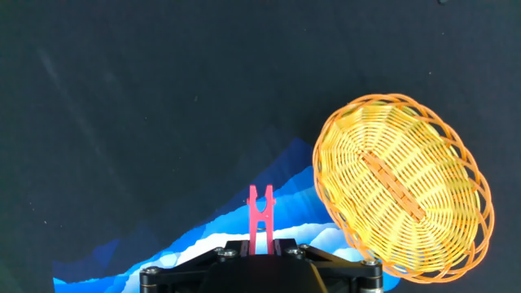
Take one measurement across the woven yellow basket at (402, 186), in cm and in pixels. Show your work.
Actual size ≈ 14.4 cm
Edges: (342, 229), (467, 149)
Apparent size = √((467 - 342)² + (229 - 149)²) = 148 px
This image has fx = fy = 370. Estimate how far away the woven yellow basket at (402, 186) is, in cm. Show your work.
Depth = focal length · actual size / apparent size = 370 · 14.4 / 148 = 36.0 cm
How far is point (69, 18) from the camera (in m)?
0.362
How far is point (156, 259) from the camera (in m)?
0.418
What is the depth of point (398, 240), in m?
0.408
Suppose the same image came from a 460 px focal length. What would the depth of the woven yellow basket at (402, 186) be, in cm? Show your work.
Depth = focal length · actual size / apparent size = 460 · 14.4 / 148 = 44.8 cm
